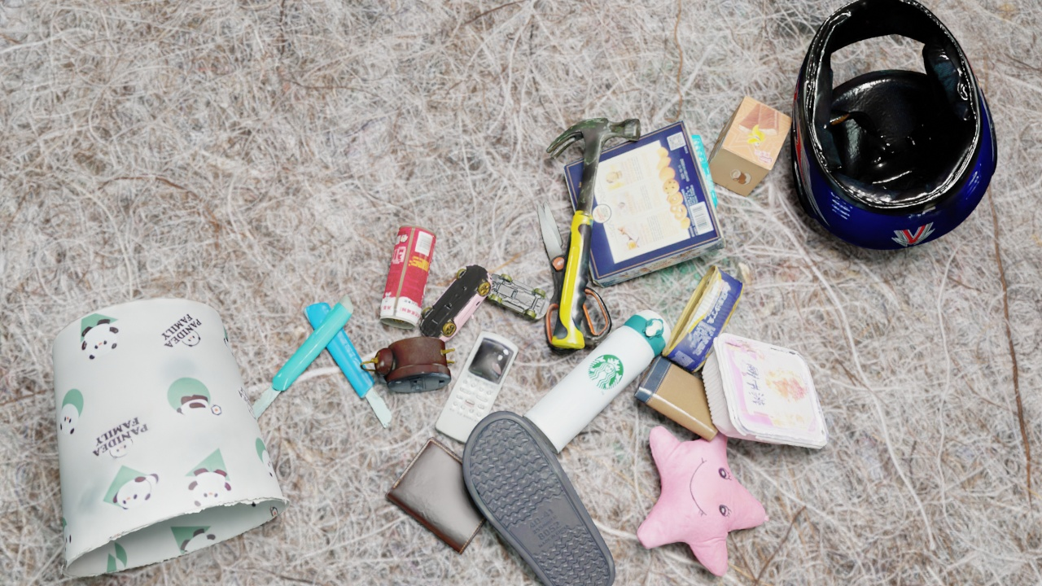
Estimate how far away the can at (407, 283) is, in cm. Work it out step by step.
Edges: (417, 226), (397, 327)
True span across the line of sight: about 13.8 cm
Span in the image = sqrt((417 - 397)^2 + (327 - 226)^2) = 103 px
Focal length: about 750 px
Depth = focal length * true span / span in the image = 750 * 13.8 / 103 = 100.5 cm
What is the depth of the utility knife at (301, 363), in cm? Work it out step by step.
Edges: (351, 302), (253, 416)
True span across the line of sight: about 19.5 cm
Span in the image = sqrt((351 - 253)^2 + (416 - 302)^2) = 150 px
Depth = focal length * true span / span in the image = 750 * 19.5 / 150 = 97.5 cm
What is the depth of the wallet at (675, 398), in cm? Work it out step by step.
Edges: (639, 384), (717, 429)
True span across the line of sight: about 11.9 cm
Span in the image = sqrt((717 - 639)^2 + (429 - 384)^2) = 90 px
Depth = focal length * true span / span in the image = 750 * 11.9 / 90 = 99.2 cm
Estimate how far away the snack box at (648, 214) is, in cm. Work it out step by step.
Edges: (590, 276), (722, 232)
True span across the line of sight: about 19.2 cm
Span in the image = sqrt((722 - 590)^2 + (276 - 232)^2) = 139 px
Depth = focal length * true span / span in the image = 750 * 19.2 / 139 = 103.6 cm
